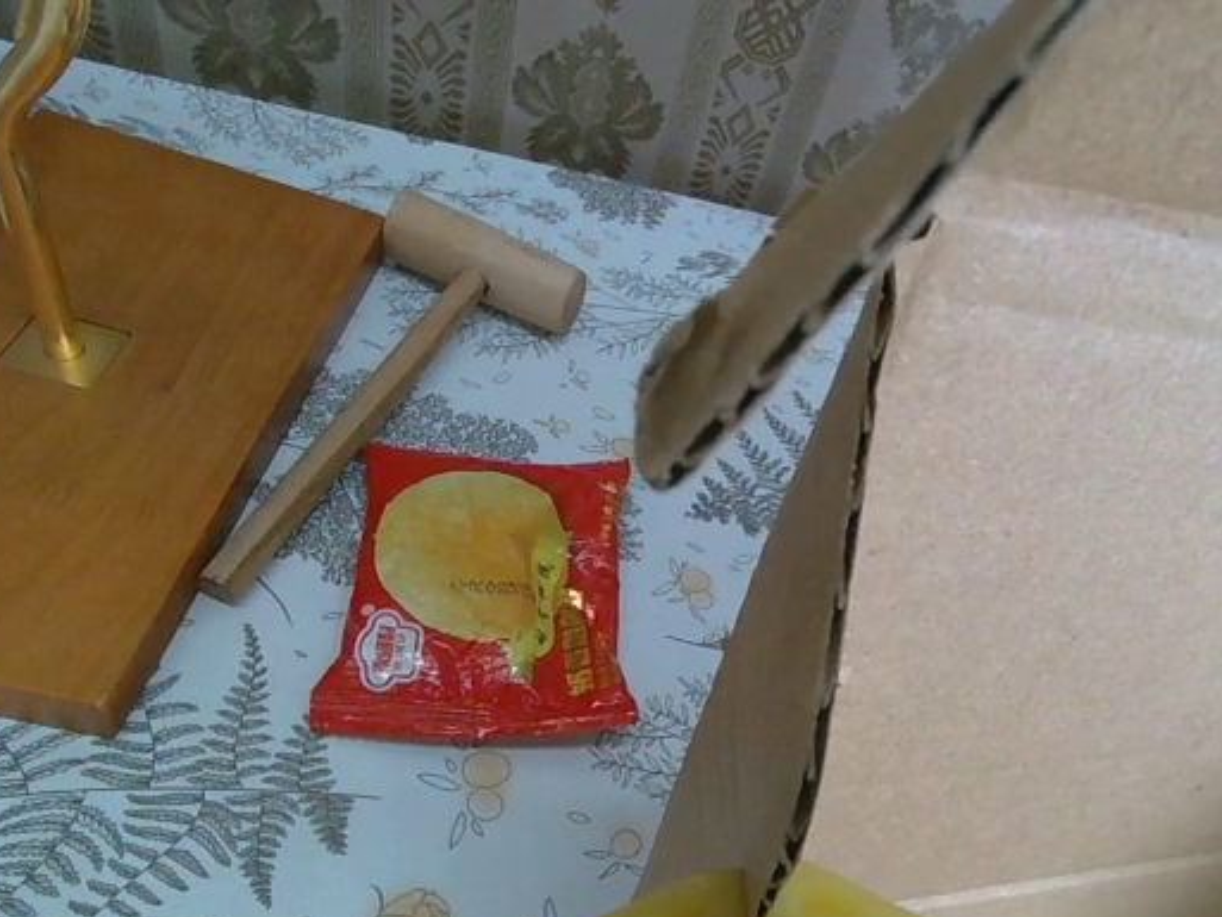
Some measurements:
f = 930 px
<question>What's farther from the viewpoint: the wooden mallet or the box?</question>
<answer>the wooden mallet</answer>
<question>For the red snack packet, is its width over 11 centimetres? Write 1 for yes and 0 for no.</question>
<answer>0</answer>
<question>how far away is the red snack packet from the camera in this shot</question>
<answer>roughly 26 centimetres</answer>
